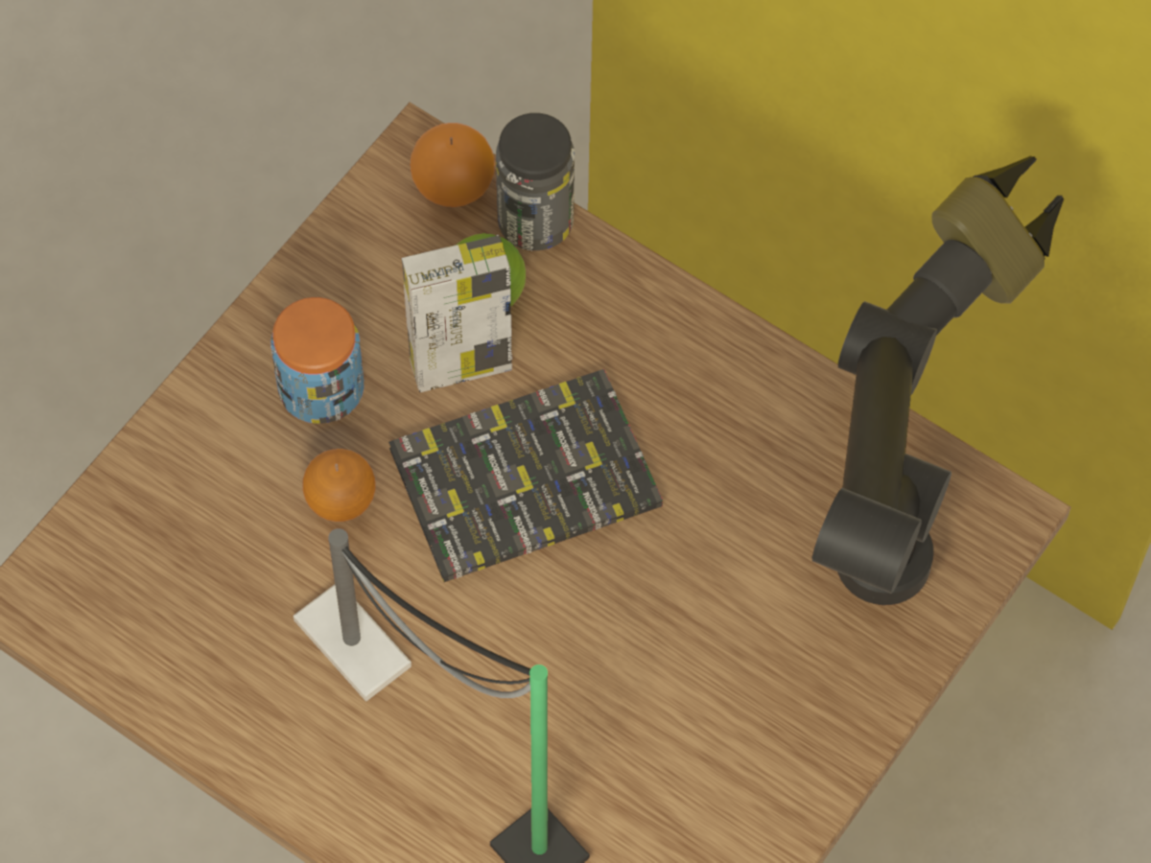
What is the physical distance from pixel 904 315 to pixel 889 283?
2.068 feet

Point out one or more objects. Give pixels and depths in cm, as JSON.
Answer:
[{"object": "jar", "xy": [535, 181], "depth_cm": 293.7}, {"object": "box", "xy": [458, 313], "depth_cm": 286.3}]

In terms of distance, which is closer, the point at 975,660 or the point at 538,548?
the point at 538,548

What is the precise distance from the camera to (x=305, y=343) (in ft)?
9.430

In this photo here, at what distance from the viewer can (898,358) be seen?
286.1 cm

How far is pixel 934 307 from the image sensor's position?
2.909 meters

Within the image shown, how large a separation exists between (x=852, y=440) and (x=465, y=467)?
15.15 inches

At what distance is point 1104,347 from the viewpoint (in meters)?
3.353

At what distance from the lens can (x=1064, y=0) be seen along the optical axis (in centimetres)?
292.6

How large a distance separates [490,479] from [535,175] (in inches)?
11.27

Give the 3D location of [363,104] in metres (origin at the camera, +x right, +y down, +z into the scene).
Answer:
(-0.283, -0.435, 4.187)

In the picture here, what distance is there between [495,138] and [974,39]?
1.206m

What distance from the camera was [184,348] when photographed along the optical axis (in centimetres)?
401.4

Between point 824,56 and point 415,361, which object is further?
point 824,56

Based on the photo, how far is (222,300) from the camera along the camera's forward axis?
4.047 m

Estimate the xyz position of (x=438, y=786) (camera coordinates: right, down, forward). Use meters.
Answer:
(-0.122, 0.316, 2.794)

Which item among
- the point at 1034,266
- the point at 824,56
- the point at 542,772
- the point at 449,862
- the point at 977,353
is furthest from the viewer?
the point at 977,353

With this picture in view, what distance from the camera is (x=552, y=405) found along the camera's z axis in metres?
2.956
